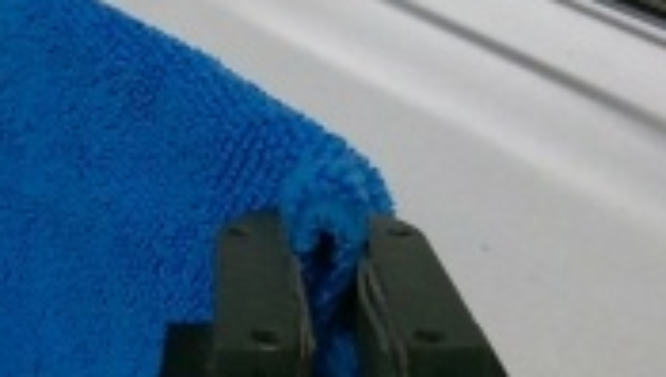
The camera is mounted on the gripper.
**Question:** Is the separation between pixel 664,154 and the camera under 40 cm?
(A) No
(B) Yes
**Answer:** (B)

**Question:** What's the distance from my viewpoint to pixel 363,62?
(A) 14.4 cm
(B) 21.0 cm
**Answer:** (B)

**Question:** Looking from the camera, how much further away is pixel 287,70 than pixel 572,211?
(A) 4.2 cm
(B) 2.1 cm
(C) 8.6 cm
**Answer:** (A)

**Question:** Depth estimate for pixel 97,24, please.
(A) 10.9 cm
(B) 15.5 cm
(C) 7.7 cm
**Answer:** (B)

**Question:** Looking at this photo, what's the depth of pixel 458,253?
(A) 63.2 cm
(B) 17.4 cm
(C) 33.1 cm
**Answer:** (B)

